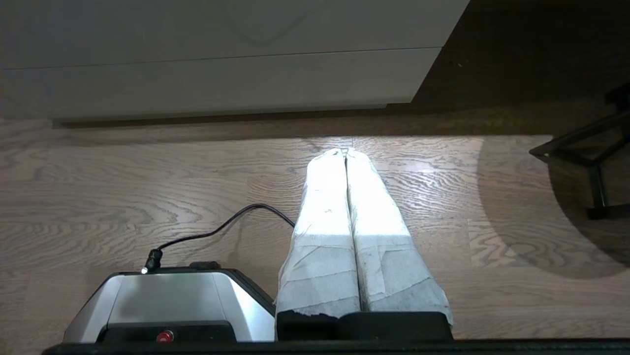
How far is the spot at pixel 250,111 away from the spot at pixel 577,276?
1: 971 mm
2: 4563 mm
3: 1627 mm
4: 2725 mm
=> 1
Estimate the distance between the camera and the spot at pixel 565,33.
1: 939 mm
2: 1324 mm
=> 1
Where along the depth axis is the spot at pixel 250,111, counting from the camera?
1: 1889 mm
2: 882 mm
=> 2
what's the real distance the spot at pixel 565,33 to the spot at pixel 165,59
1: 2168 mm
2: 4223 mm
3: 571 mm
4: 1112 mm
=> 4
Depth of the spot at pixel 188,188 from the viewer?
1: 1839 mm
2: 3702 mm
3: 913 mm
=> 3
